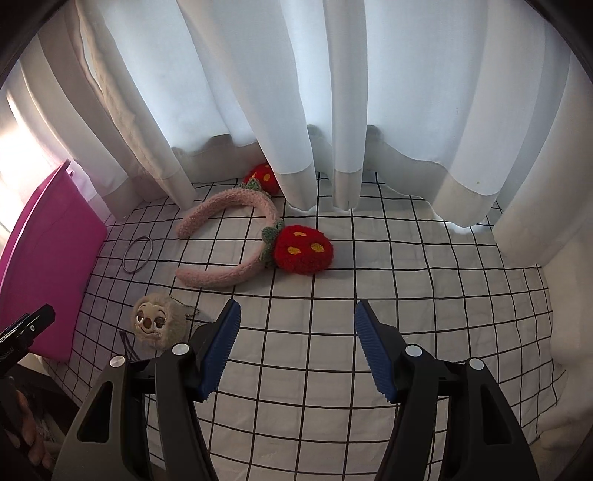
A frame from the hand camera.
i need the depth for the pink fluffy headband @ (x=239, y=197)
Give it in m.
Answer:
Roughly 0.312 meters
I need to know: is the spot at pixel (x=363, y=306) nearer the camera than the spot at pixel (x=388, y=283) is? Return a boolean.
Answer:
True
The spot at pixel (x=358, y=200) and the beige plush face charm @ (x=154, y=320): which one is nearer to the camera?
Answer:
The beige plush face charm @ (x=154, y=320)
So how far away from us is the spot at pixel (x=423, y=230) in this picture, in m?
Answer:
Roughly 0.270 meters
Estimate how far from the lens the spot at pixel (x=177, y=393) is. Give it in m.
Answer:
Roughly 0.052 meters
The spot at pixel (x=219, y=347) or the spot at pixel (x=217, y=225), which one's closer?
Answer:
The spot at pixel (x=219, y=347)
